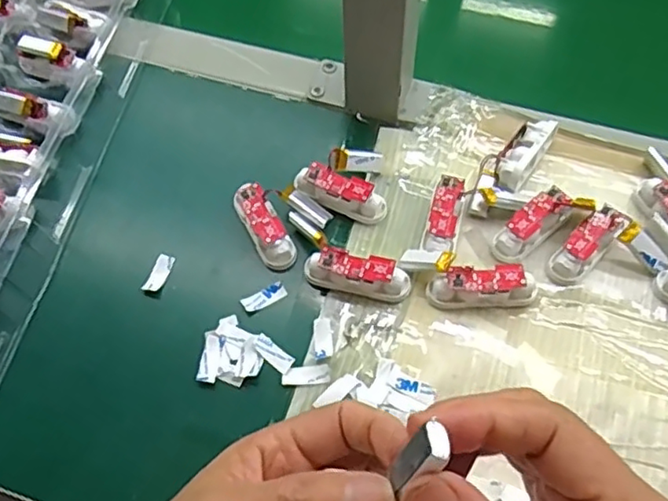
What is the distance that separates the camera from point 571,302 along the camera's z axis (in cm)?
37.0

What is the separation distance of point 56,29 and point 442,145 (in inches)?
12.22

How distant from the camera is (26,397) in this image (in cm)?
35.0

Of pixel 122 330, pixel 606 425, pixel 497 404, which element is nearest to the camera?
pixel 497 404

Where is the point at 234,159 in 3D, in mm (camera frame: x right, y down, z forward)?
(-67, -62, 425)

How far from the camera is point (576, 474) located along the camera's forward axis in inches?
7.40

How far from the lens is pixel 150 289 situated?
37.8 centimetres

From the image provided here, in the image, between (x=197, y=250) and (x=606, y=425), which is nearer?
(x=606, y=425)

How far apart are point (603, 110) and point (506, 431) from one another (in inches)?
24.33

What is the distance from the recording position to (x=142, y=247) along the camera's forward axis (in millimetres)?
396

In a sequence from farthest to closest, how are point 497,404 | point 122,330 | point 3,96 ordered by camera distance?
point 3,96, point 122,330, point 497,404

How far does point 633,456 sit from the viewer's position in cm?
32.6

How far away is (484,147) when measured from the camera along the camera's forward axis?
0.43 meters

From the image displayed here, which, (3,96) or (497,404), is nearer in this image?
(497,404)

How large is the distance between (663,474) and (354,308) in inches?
7.19

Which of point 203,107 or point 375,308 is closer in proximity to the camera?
point 375,308

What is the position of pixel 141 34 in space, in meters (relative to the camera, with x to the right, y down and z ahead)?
(-0.146, -0.164, 0.476)

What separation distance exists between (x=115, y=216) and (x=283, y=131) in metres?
0.13

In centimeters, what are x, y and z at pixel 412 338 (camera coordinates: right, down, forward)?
(4.5, 5.0, 35.9)

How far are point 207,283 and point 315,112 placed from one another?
15.2 cm

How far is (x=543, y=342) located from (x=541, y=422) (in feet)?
0.57

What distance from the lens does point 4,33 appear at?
0.46m

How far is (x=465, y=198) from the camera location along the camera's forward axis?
40.0 centimetres
